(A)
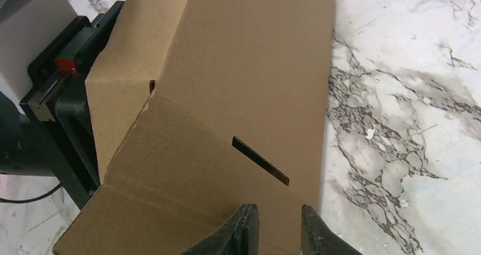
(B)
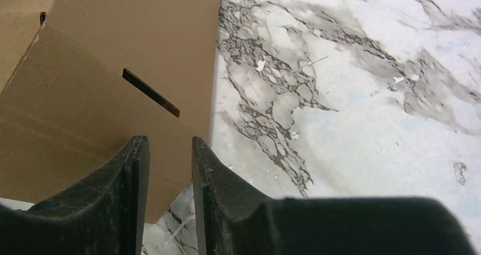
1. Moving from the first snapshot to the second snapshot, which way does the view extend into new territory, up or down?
down
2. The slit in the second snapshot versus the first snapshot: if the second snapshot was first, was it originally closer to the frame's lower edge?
no
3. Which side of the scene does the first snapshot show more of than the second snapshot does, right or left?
left
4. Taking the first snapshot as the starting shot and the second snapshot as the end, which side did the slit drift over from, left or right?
right
